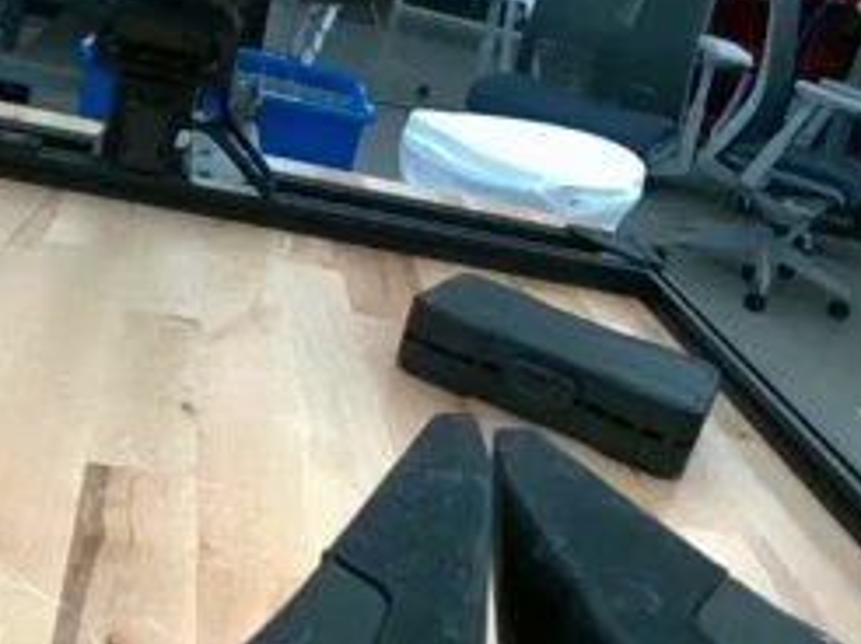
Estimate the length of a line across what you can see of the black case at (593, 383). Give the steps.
Real size ≈ 15.3 cm
Endpoints: (414, 312), (700, 426)
Apparent size = √((700 − 414)² + (426 − 312)²) = 308 px
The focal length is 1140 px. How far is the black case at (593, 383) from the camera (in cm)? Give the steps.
Depth = focal length × real size ÷ apparent size = 1140 × 15.3 ÷ 308 = 56.6 cm
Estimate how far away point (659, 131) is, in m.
2.994
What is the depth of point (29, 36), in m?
3.270
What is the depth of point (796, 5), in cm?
348.9
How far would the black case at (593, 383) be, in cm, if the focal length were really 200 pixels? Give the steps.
Depth = focal length × real size ÷ apparent size = 200 × 15.3 ÷ 308 = 9.9 cm
